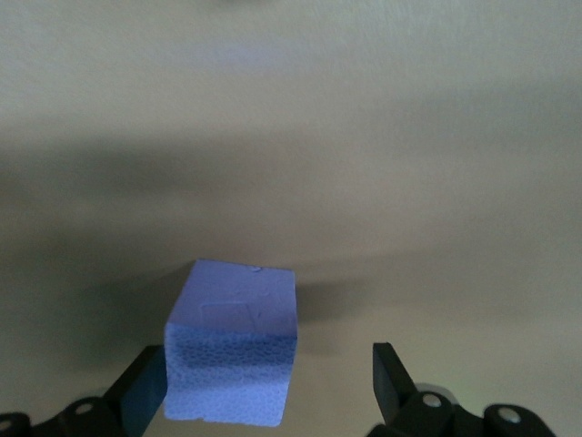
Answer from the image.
What distance is the light blue block from the robot's fingertips?
Answer:
Roughly 0.026m.
